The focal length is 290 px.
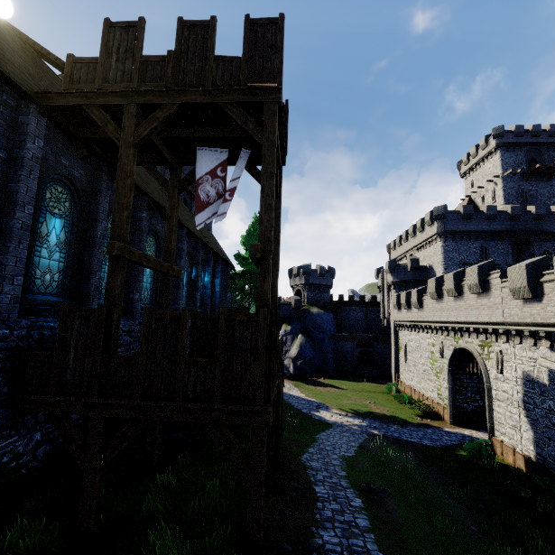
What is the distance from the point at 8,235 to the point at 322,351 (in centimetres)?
4060

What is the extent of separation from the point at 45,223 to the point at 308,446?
52.2 feet

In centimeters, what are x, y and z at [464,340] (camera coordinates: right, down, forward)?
(1448, 490, 2233)

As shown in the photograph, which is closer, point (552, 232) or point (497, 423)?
point (497, 423)

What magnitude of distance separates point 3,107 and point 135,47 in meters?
3.79

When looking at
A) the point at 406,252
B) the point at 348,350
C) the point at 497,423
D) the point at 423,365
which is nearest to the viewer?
the point at 497,423

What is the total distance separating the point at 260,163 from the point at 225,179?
1575 millimetres

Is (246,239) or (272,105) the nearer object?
(272,105)

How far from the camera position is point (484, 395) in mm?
23663

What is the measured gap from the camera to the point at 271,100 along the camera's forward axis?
25.0 ft

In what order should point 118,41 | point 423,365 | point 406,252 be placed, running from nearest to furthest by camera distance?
point 118,41 < point 423,365 < point 406,252

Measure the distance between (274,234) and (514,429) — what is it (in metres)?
18.9

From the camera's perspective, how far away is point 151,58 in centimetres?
796

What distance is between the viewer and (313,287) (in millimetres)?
50291

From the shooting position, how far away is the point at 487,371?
63.9ft

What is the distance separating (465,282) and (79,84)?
24.3 meters

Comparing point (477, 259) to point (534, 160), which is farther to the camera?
point (534, 160)

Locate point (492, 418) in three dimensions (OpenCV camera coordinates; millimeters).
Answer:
(14082, 9237, 18843)

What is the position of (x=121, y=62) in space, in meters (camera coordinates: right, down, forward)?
(-4.32, -5.94, 8.04)

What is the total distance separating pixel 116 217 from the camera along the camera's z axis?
743 cm

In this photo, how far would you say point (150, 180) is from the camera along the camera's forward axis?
16.4 meters

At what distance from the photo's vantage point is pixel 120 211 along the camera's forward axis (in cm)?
745

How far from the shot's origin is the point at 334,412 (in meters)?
25.6
